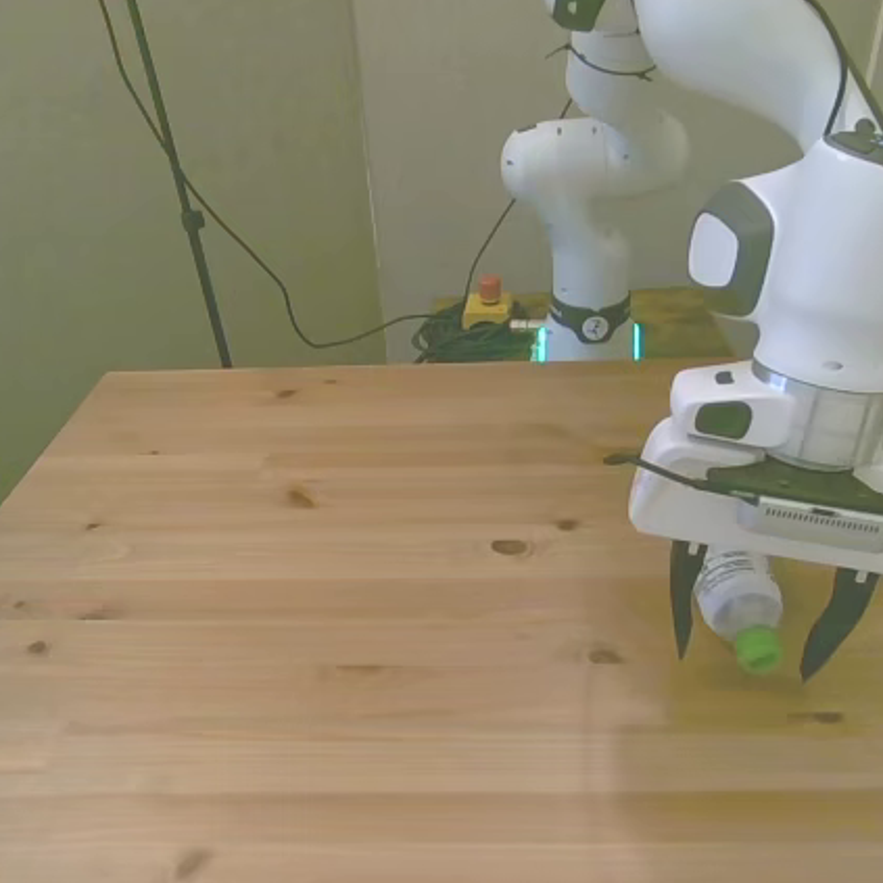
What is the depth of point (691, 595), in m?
0.553
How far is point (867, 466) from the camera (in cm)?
49.2
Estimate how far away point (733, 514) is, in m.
0.519
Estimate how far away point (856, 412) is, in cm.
45.7
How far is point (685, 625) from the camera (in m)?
0.563
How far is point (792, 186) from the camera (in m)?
0.467
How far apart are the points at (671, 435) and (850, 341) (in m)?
0.114
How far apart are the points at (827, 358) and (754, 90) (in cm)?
28.3
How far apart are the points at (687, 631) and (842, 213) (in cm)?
29.0
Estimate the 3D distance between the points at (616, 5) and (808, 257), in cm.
43.0
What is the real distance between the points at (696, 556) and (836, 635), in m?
0.107
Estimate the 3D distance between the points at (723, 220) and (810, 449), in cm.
15.1
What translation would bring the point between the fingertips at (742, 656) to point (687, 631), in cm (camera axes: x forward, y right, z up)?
-1.1, -4.1, 2.0
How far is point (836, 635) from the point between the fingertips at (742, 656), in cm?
6.5
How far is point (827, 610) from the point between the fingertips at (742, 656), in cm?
7.1
